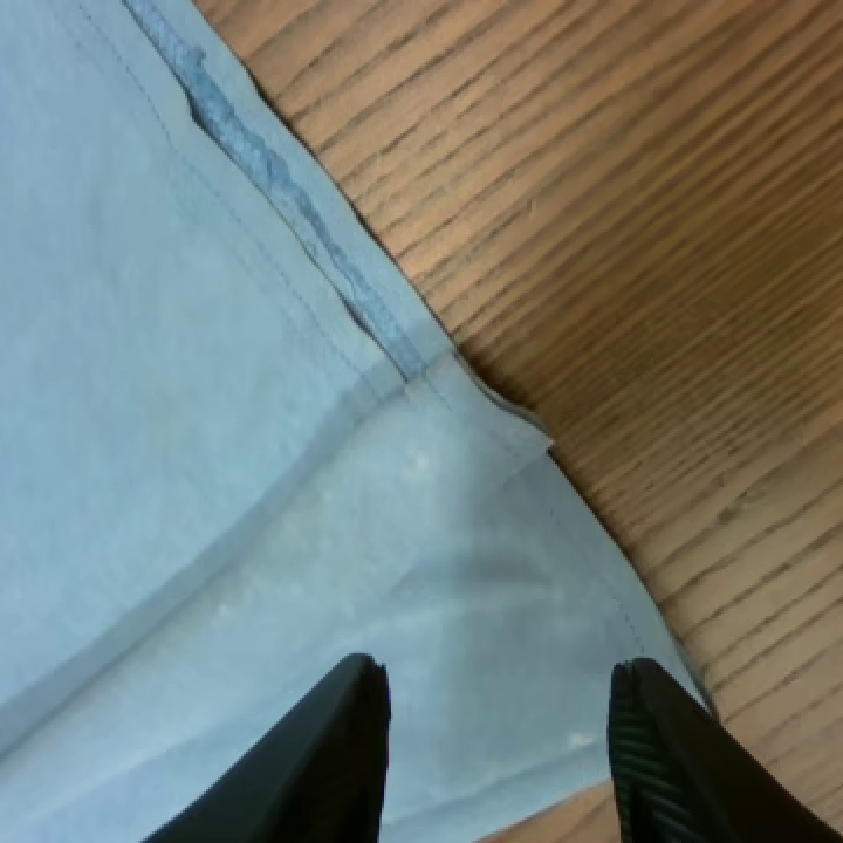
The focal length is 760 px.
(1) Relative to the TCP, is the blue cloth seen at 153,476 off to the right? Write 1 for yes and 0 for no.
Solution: 0
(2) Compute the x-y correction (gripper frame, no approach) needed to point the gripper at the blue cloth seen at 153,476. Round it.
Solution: The gripper should go 10 cm to the left and 3 cm down.
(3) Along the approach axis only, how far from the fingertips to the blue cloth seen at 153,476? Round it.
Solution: Estimated 11 cm.
